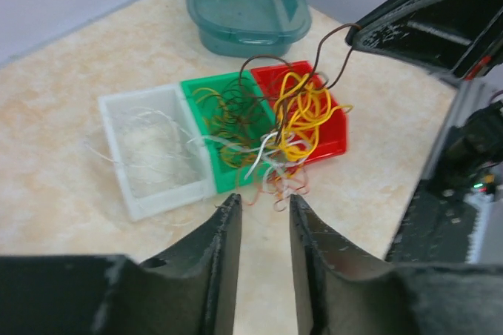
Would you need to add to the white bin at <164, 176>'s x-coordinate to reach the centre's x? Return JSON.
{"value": "yes"}

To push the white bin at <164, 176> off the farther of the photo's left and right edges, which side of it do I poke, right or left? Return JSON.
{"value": "left"}

